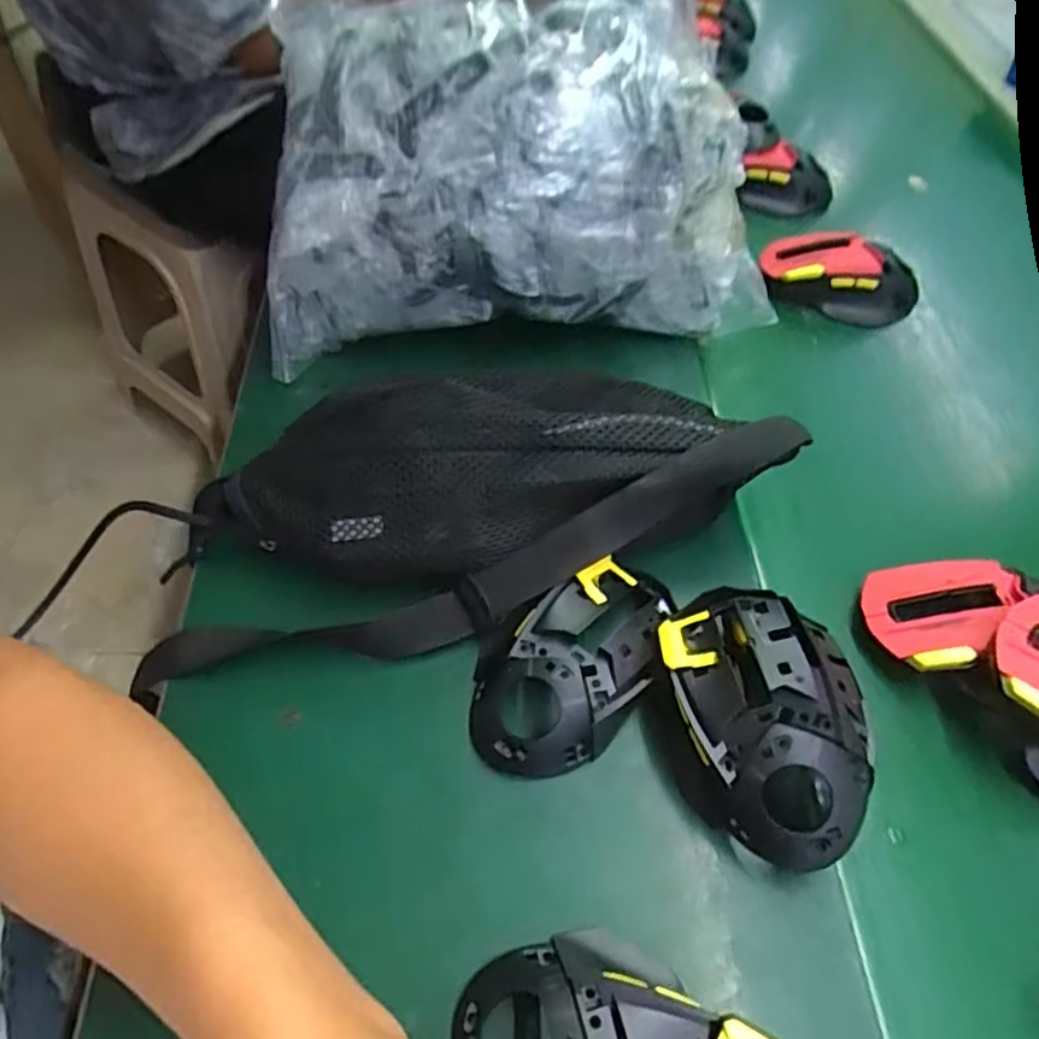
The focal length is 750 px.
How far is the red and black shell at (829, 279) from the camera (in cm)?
54.7
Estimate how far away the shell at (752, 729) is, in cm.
32.7
